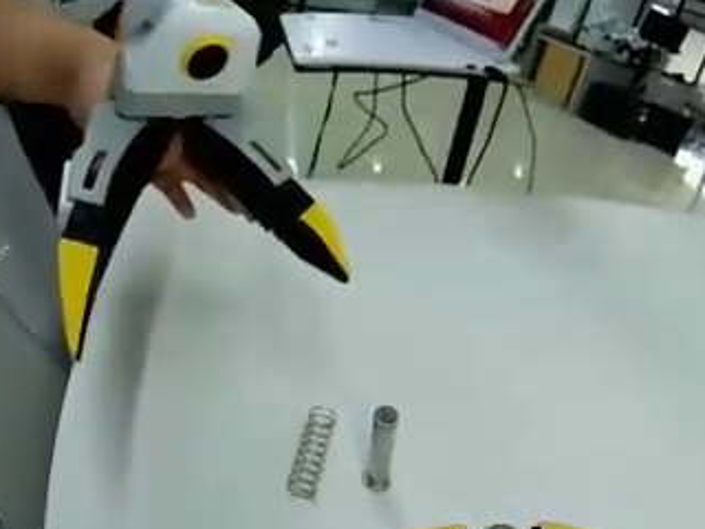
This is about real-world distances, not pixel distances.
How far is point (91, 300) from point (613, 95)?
480.1 cm

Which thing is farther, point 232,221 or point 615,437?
point 232,221

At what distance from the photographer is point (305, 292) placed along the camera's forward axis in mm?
366

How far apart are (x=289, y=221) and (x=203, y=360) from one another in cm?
10.9

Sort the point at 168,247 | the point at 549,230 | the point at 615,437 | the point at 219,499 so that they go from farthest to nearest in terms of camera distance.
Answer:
the point at 549,230
the point at 168,247
the point at 615,437
the point at 219,499

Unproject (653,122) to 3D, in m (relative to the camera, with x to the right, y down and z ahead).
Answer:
(2.851, -1.543, 3.816)

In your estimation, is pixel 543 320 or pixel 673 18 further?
pixel 673 18

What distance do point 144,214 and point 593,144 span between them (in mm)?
4029

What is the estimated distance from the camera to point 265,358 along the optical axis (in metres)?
0.304

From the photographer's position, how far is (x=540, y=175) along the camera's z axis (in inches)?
107.44

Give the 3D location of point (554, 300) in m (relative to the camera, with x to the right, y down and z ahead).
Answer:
(0.177, 0.030, 0.384)

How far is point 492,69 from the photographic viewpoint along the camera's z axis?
0.486 meters

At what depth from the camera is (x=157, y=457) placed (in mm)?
234

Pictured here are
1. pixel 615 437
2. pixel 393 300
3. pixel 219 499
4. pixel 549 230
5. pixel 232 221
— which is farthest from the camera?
pixel 549 230

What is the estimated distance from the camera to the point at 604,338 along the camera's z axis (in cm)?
34.6

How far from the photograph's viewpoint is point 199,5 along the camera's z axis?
0.204 meters

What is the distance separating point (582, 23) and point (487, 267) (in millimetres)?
5434

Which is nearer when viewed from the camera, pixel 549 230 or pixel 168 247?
pixel 168 247

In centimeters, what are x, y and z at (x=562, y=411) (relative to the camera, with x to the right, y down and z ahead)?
(13.8, 9.8, 27.8)

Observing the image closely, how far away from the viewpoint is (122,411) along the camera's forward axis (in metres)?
0.258

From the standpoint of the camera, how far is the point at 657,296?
0.410 meters

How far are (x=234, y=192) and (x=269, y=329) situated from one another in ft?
0.337

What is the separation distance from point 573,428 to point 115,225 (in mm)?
294
